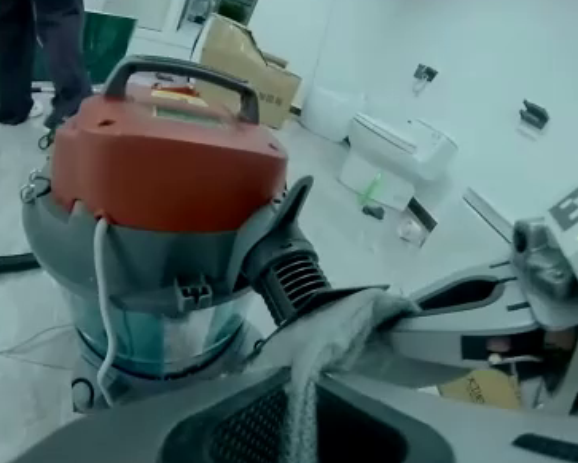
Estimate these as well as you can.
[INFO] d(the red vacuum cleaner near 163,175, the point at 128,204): 1.2 in.
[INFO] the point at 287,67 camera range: 98.9 in.
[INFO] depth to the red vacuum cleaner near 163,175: 5.4 in.
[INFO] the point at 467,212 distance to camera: 25.5 in.
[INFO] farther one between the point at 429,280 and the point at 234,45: The point at 234,45.
